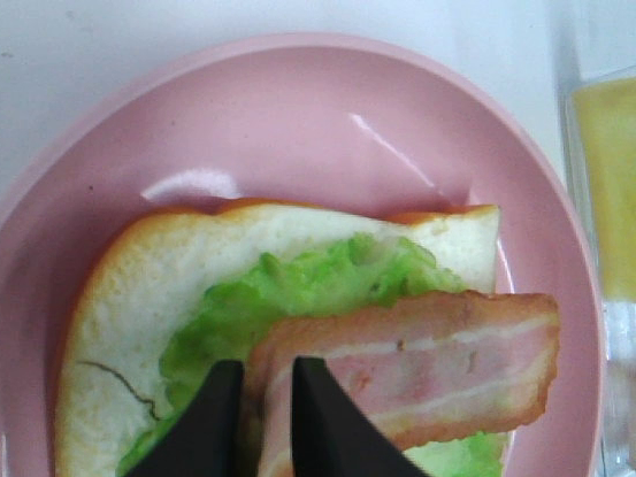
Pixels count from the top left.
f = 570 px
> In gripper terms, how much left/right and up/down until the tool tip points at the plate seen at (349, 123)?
right 2.6 cm, up 4.7 cm
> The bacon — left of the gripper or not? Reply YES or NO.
NO
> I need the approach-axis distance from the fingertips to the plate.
~7.2 cm
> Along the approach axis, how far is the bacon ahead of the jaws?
~3.5 cm
